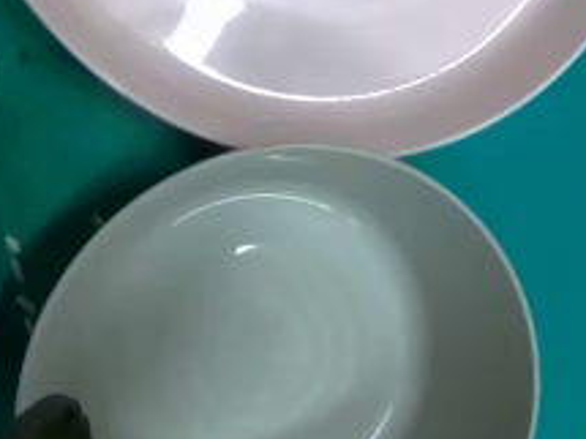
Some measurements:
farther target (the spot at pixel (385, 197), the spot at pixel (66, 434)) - The spot at pixel (385, 197).
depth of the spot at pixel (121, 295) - 23.4 cm.
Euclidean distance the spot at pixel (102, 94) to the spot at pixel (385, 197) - 7.8 cm.
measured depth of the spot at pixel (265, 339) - 24.8 cm.
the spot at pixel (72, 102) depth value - 22.9 cm.
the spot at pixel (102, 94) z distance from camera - 23.0 cm.
